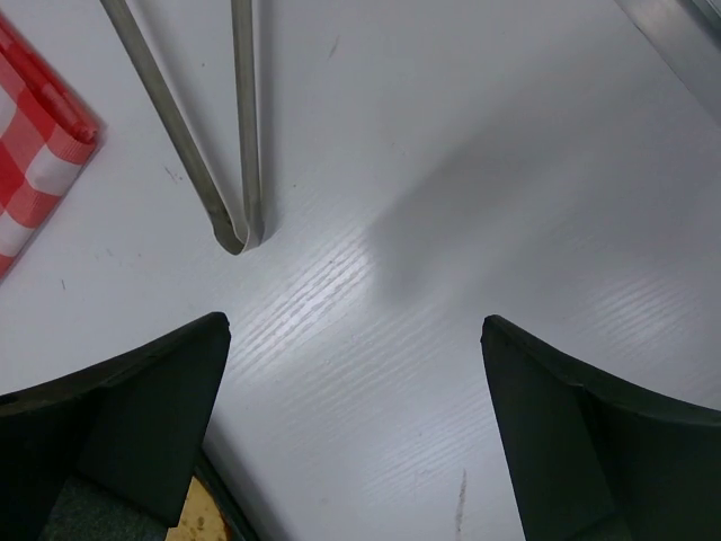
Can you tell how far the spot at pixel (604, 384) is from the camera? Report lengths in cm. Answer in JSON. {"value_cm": 8.6}
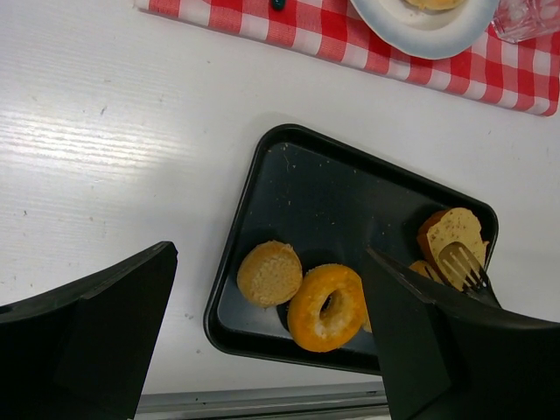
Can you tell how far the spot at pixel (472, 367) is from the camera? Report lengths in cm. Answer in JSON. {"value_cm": 6.6}
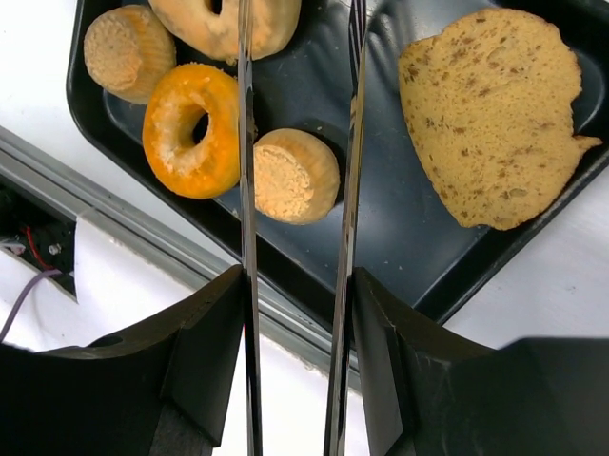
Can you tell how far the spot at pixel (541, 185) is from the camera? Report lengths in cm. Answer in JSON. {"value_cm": 19.0}
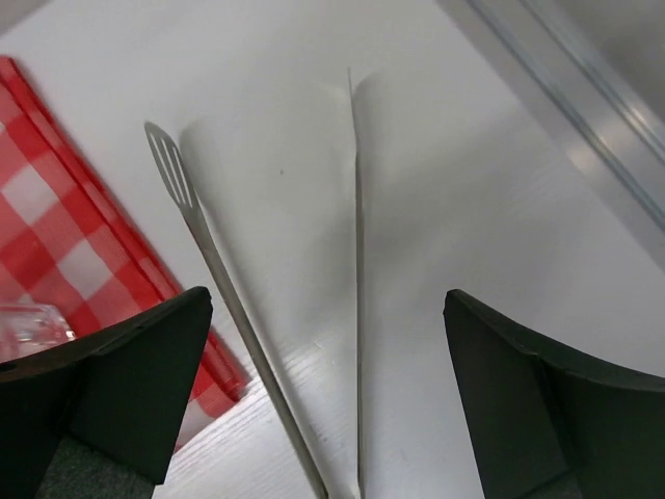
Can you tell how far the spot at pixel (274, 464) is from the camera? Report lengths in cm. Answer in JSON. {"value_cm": 25.1}
